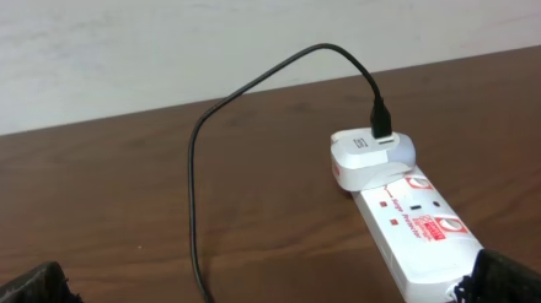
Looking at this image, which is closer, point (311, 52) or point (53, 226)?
point (53, 226)

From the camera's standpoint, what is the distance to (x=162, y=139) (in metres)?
0.52

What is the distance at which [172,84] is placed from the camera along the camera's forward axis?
0.60m

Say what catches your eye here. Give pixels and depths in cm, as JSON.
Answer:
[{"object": "pale wall", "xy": [177, 15], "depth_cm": 54.7}, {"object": "socket", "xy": [414, 234], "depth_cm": 29.0}, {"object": "white adapter", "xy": [367, 156], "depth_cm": 33.3}]

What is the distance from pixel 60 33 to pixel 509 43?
0.67 m

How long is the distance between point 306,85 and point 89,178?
33.4 centimetres

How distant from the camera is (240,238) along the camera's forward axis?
0.35 metres

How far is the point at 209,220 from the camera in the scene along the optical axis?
0.37 metres

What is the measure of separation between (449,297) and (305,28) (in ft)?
1.39

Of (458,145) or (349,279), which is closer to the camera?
(349,279)

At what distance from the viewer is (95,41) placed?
1.811ft

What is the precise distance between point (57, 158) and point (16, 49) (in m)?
0.17

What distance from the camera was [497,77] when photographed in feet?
1.77

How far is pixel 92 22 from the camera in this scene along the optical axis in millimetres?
539

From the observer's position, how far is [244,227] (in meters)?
0.36

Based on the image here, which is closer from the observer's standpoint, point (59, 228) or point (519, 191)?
point (519, 191)

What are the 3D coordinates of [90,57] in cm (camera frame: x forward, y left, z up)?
(56.4, 25.9, 13.6)

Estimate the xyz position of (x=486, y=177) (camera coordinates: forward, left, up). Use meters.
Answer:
(0.374, -0.200, -0.024)
